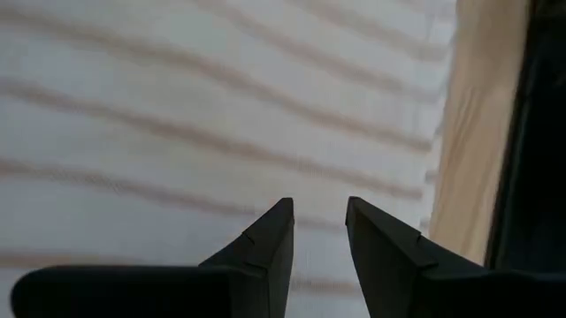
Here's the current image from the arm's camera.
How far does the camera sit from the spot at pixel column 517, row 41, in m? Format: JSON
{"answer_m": 0.232}
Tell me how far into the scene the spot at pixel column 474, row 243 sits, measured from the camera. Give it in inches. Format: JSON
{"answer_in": 8.1}
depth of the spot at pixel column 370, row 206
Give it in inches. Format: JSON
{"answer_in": 3.7}
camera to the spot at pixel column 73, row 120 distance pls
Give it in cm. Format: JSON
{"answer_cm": 13.3}
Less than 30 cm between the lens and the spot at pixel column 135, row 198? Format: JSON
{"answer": true}
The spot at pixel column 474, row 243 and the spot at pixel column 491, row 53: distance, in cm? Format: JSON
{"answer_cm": 14.7}
